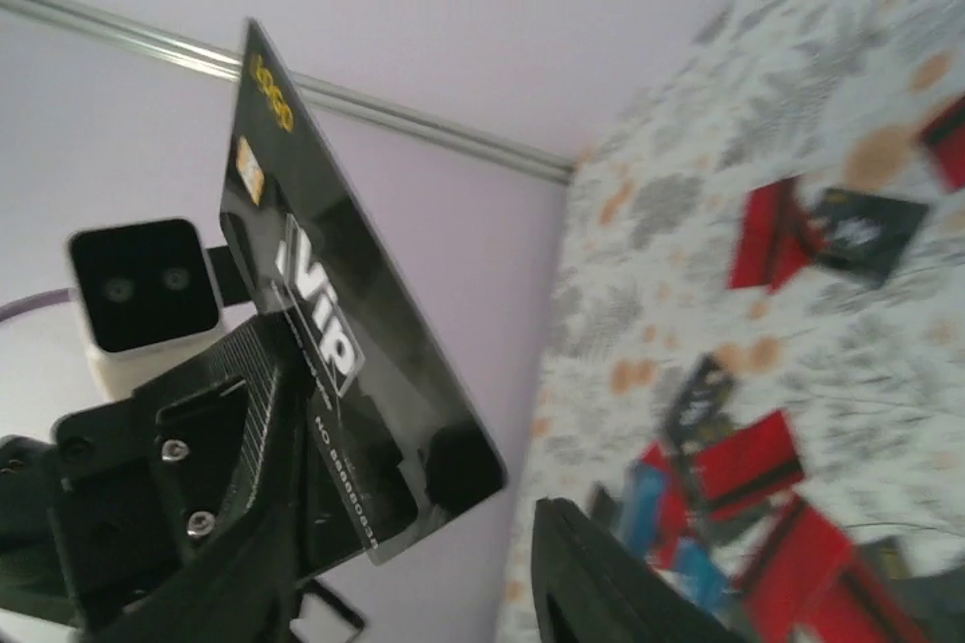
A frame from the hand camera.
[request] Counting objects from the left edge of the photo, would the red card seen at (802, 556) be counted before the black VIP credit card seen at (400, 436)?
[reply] no
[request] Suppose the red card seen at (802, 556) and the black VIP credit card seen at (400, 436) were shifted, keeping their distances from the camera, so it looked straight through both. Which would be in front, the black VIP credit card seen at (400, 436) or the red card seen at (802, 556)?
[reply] the black VIP credit card
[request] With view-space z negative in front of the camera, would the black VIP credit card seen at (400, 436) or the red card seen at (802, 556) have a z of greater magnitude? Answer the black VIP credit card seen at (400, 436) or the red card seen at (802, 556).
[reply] the red card
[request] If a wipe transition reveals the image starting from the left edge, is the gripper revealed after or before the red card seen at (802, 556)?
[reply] before
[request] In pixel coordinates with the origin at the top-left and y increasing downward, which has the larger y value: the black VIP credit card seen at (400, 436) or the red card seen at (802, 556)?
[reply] the red card
